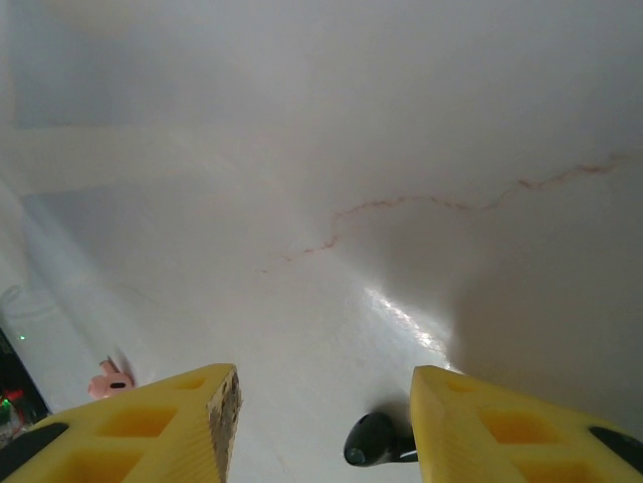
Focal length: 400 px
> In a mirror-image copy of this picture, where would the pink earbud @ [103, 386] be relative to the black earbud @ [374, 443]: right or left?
right
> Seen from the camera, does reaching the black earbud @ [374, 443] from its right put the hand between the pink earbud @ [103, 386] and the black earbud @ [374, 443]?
no
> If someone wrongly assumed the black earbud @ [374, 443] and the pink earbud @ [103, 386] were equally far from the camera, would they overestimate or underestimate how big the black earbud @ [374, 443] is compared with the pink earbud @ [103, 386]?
overestimate
